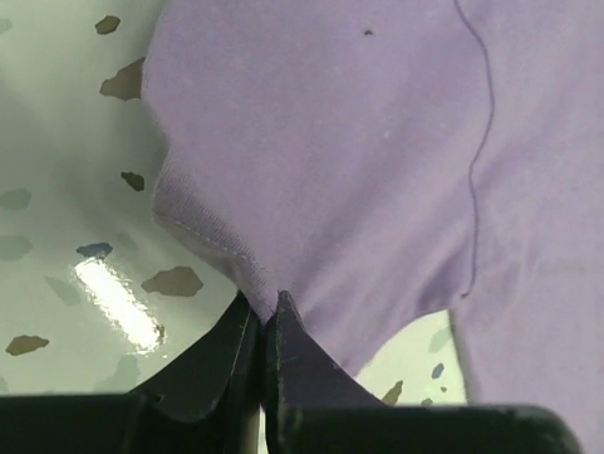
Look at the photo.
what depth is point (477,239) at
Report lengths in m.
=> 0.246 m from the camera.
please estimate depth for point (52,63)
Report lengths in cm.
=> Maybe 14.2 cm.
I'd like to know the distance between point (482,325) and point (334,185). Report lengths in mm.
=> It comes to 132 mm.
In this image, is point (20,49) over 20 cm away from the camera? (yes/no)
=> no
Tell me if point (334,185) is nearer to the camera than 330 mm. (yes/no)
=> yes
